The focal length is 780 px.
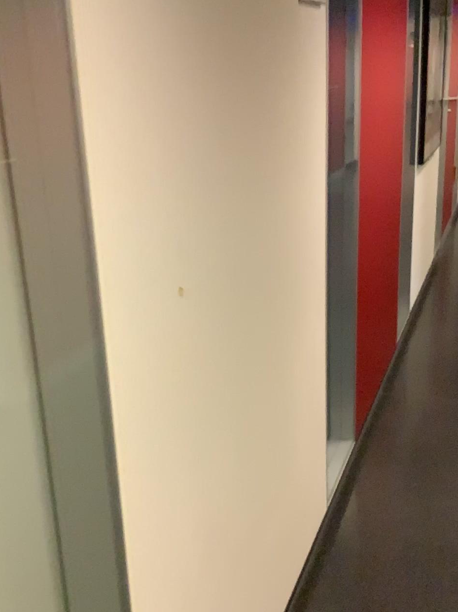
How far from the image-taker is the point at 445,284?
16.3 ft

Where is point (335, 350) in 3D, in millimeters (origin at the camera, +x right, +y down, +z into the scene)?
(324, 135, 2398)

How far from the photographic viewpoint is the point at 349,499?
8.46ft

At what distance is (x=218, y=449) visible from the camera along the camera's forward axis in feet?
4.69

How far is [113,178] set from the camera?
97 cm

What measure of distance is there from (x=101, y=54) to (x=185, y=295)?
42 centimetres

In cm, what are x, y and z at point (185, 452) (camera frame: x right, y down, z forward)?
(-7, 24, 127)

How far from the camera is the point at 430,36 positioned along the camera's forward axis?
4652 millimetres

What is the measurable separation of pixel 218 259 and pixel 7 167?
0.52 meters

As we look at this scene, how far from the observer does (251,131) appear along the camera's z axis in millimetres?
1503

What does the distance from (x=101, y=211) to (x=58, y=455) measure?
0.34 meters

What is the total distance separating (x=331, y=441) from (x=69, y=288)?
1.62m

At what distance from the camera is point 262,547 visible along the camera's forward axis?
174cm

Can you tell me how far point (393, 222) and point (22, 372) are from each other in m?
2.36

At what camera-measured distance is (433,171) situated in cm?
497

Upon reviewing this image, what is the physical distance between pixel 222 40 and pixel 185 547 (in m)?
0.85

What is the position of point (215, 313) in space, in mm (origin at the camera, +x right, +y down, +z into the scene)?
(-25, 14, 1383)

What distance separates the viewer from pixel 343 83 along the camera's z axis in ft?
7.31
